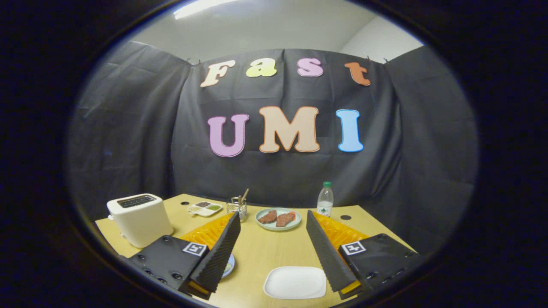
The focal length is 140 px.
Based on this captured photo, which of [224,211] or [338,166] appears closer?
[224,211]

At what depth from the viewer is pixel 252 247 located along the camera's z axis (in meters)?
0.397

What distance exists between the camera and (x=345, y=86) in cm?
83.9

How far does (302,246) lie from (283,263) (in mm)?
120

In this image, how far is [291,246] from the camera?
41.3 cm

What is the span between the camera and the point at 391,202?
741 mm

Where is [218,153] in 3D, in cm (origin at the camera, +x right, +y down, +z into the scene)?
(-43.1, -5.0, 94.9)

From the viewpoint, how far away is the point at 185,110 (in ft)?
3.068

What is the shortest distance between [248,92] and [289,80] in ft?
1.058

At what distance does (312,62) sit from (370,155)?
951mm

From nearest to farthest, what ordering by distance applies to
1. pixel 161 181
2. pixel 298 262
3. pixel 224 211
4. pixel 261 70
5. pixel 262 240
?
pixel 298 262
pixel 262 240
pixel 224 211
pixel 161 181
pixel 261 70

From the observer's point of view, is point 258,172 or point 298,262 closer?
point 298,262

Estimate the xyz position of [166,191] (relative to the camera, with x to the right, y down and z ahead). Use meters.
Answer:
(-0.905, 0.302, 0.843)

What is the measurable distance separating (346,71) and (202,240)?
132.9 cm

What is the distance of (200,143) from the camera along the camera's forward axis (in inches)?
37.56

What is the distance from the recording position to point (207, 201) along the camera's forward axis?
2.662 feet

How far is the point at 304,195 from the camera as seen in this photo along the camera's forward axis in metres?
0.884
